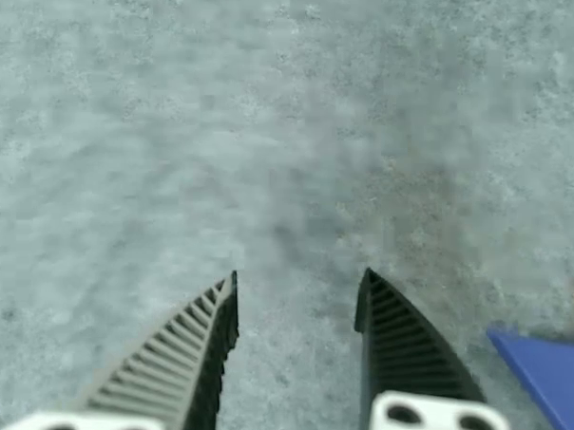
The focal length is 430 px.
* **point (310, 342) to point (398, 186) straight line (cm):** 6.5
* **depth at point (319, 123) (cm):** 15.7
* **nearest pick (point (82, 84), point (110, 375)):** point (110, 375)
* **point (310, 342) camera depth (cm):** 15.7
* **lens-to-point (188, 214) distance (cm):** 16.3
